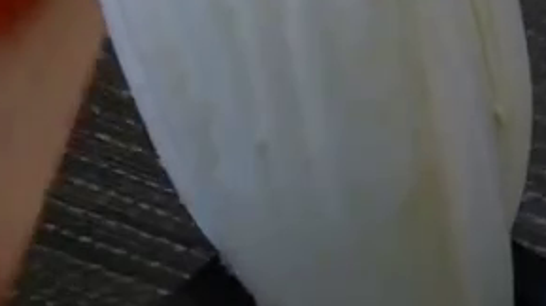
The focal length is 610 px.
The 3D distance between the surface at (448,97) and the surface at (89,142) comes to 132 mm.
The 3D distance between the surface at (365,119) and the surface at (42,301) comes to 143 mm.
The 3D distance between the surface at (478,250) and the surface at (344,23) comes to 32 mm.
